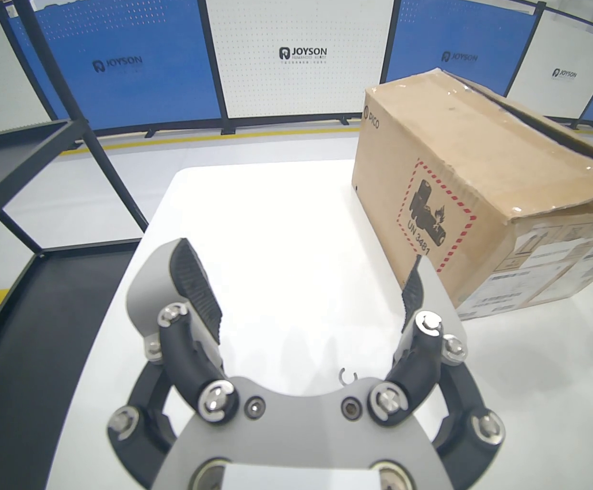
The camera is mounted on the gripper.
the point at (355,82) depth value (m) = 2.11
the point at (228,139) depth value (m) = 2.16
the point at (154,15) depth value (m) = 1.56
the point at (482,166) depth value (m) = 0.17
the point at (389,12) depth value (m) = 1.73
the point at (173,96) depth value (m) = 1.99
